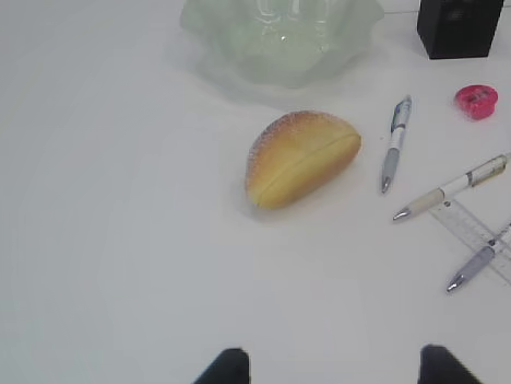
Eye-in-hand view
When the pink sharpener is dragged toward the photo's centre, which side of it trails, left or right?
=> right
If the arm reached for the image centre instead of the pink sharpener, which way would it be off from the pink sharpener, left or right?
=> left
